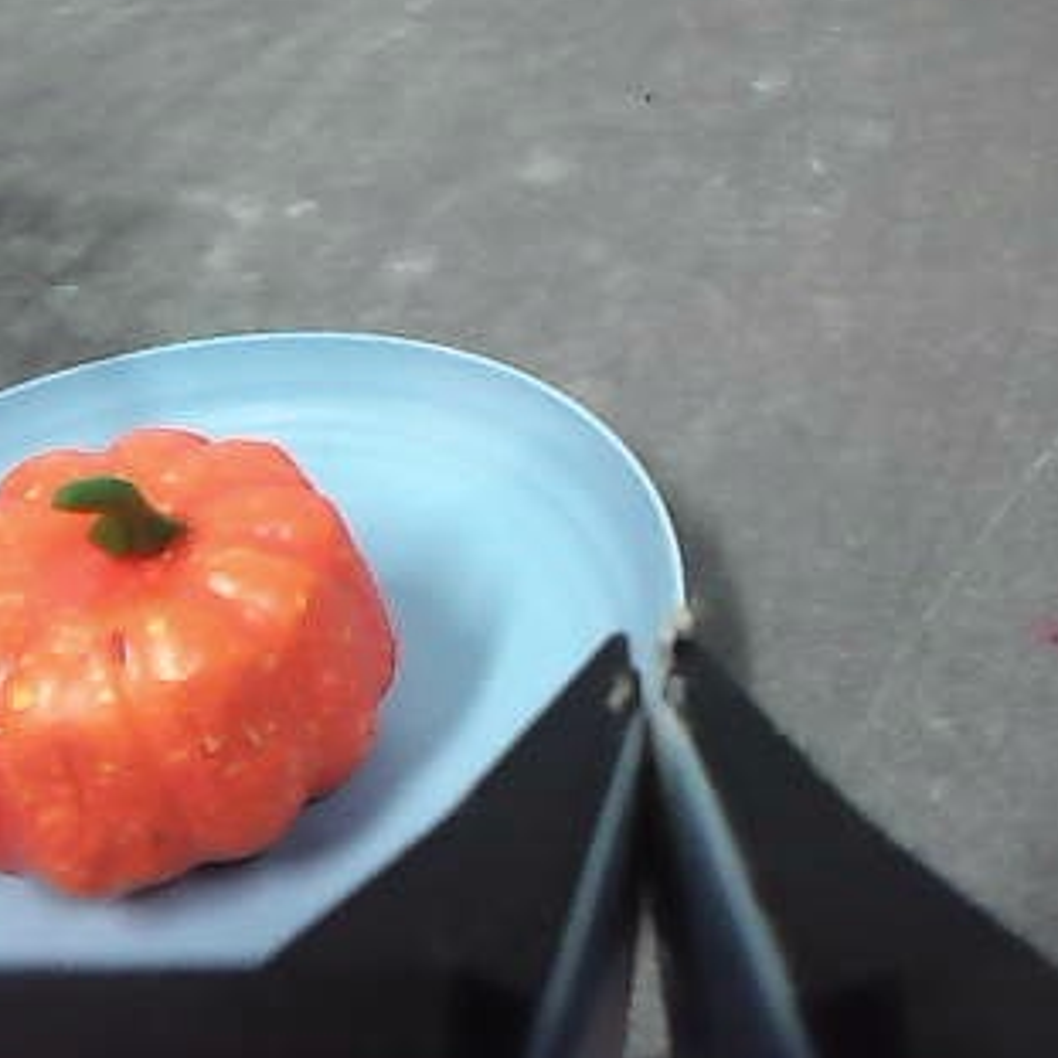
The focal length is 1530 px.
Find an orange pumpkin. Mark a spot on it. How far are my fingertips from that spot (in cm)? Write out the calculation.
Where the fingertips would meet: pixel (648, 672), depth ≈ 13.4 cm
Orange pumpkin: pixel (141, 651), depth ≈ 23.2 cm
Ahead = object depth - fingertip depth = 23.2 - 13.4 = 9.8 cm
Right of the fingertips ≈ -7.7 cm
Down from the fingertips ≈ 1.6 cm
Straight-line distance = √(ahead² + right² + down²) = √(9.8² + (-7.7)² + 1.6²) = 12.6 cm
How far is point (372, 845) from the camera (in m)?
0.263
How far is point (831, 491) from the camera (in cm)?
33.2
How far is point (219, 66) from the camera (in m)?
0.561
